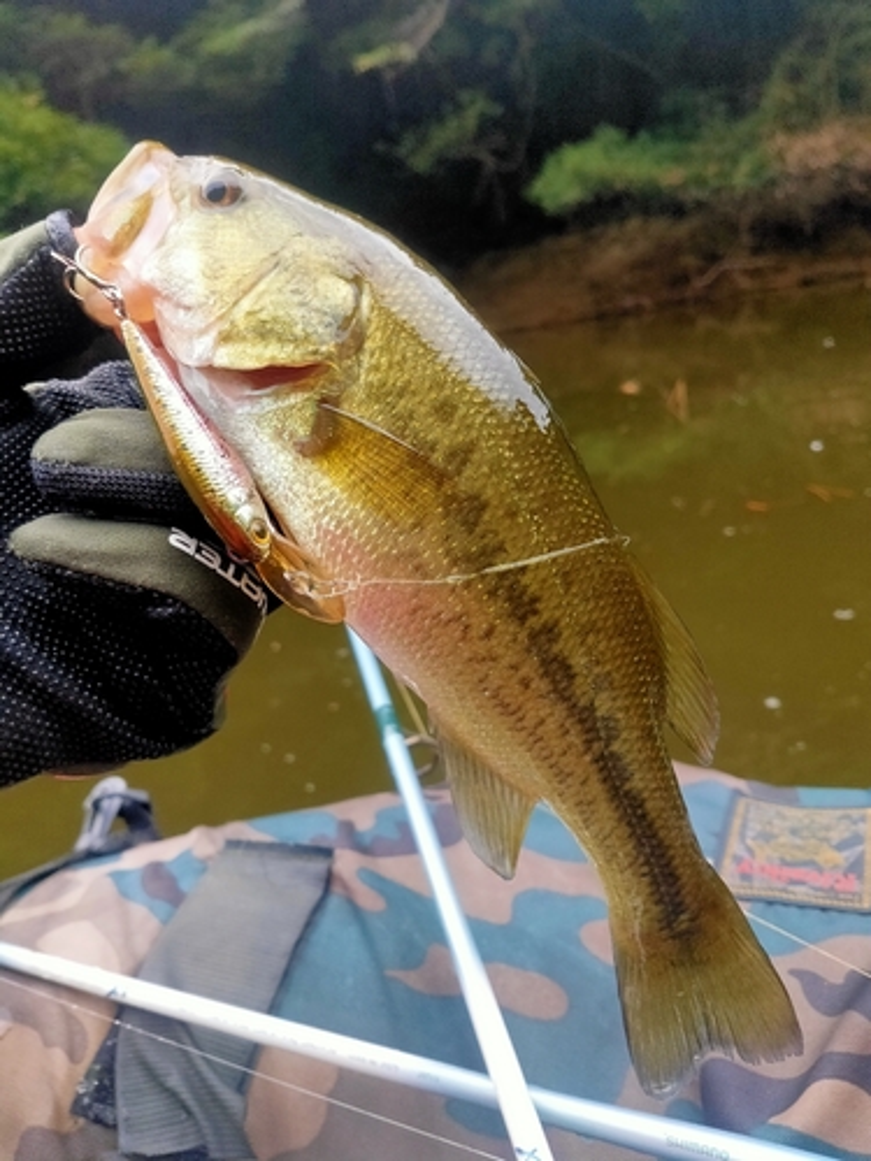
- Which is further off, the surface at x=853, y=867 or the largemouth bass at x=449, y=556?
= surface at x=853, y=867
- Say whether the surface at x=454, y=558 is located less than 0.2 meters from the camera that shot this.
= no
- So how far is the surface at x=853, y=867 from the largemouth bass at x=449, y=556, in metres? Number only.
= 0.277
- Tell me the distance from the camera to the surface at x=616, y=744. Give it in metres. Number only.
= 0.402
- Let me know the depth of the surface at x=396, y=446. Give it in metres. Number only.
= 0.371
- What distance is there between the surface at x=616, y=744 and the surface at x=454, y=558, in metres? Number only.
= 0.075
